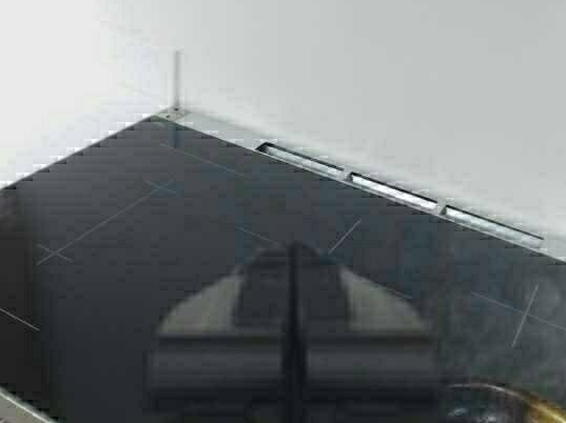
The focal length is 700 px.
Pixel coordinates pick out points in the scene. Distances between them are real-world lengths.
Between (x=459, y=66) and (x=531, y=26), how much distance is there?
0.311ft

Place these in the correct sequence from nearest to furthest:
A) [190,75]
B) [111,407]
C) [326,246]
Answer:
[111,407] < [326,246] < [190,75]

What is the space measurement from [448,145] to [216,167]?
30.2 centimetres

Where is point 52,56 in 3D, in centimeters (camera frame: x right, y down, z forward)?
(-37.0, -24.9, 114.4)

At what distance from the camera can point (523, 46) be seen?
79.4 centimetres

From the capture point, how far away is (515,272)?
0.801m

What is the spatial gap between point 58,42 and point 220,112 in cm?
30.2

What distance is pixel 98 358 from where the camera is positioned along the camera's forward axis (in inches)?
24.24

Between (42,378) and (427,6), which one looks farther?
(427,6)

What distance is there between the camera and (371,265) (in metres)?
0.781

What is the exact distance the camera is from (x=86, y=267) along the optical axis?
2.369 feet

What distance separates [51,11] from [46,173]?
0.356 m

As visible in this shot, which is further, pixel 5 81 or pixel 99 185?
pixel 5 81

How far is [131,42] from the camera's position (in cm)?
106.0

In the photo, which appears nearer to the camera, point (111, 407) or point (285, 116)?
point (111, 407)

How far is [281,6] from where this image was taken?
91.6 cm

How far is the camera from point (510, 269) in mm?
804

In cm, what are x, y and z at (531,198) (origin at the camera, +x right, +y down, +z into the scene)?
(31.2, -1.7, 87.0)

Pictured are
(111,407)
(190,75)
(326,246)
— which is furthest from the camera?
(190,75)

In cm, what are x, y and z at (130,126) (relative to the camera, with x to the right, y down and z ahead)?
(-21.5, -11.9, 99.8)

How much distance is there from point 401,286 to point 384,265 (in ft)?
0.126

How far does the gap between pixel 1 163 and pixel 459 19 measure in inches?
22.95

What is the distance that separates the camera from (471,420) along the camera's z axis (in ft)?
1.952
